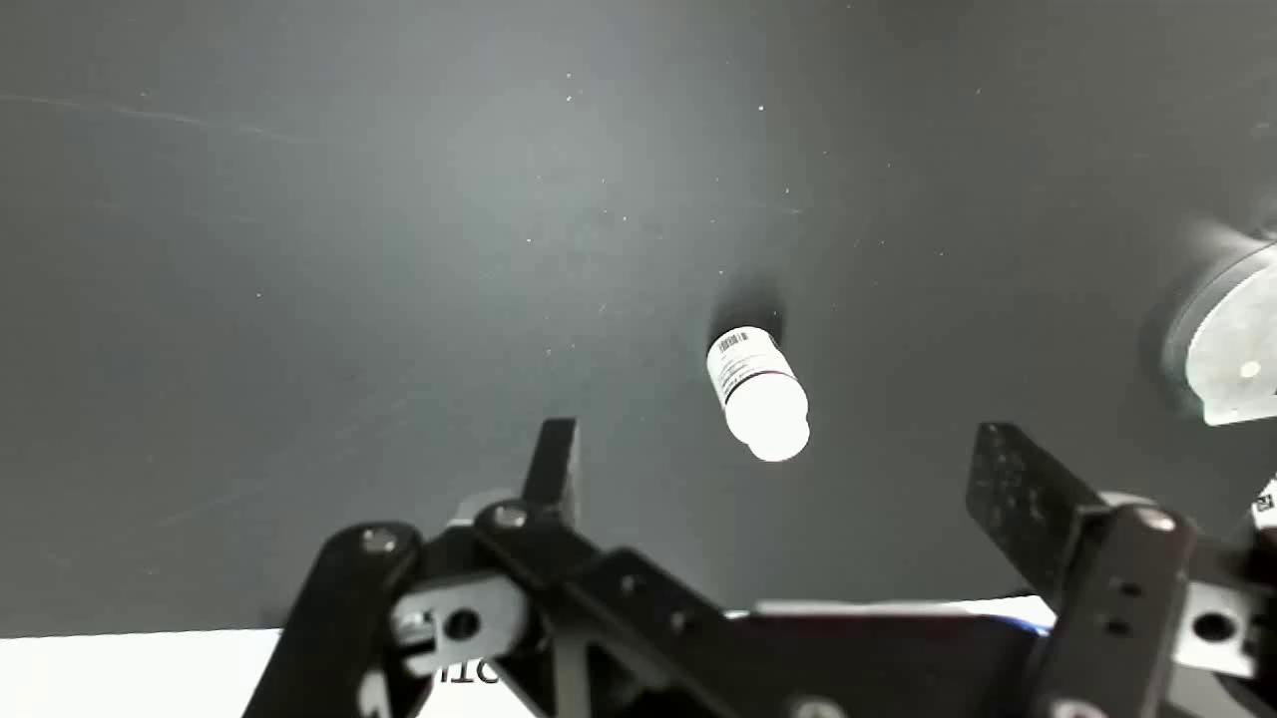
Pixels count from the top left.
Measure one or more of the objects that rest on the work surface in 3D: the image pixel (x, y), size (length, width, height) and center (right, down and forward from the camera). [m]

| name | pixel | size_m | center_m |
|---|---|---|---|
| white bottle | [761, 399] | [0.053, 0.051, 0.102] | [0.081, 0.017, 0.520] |

